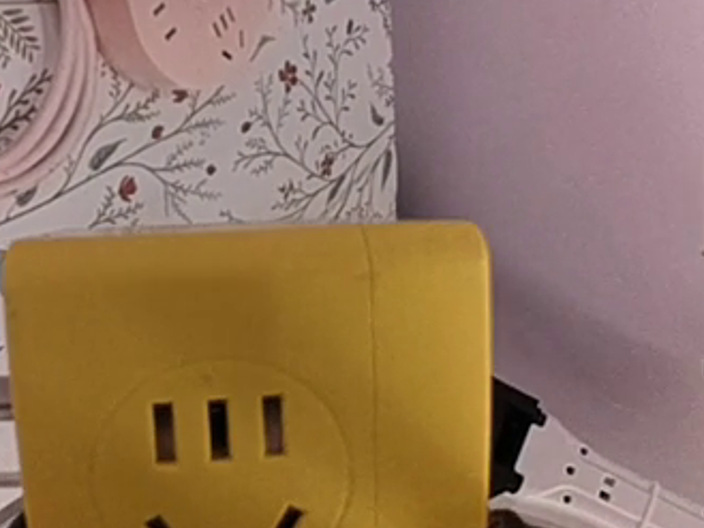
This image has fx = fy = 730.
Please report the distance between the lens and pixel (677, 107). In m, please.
~0.519 meters
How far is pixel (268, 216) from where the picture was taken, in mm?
~430 millimeters
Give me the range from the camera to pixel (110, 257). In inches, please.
~3.1 inches
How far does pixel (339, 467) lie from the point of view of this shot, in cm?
~8.4 centimeters
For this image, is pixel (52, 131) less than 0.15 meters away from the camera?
no
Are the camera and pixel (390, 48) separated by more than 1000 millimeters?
no
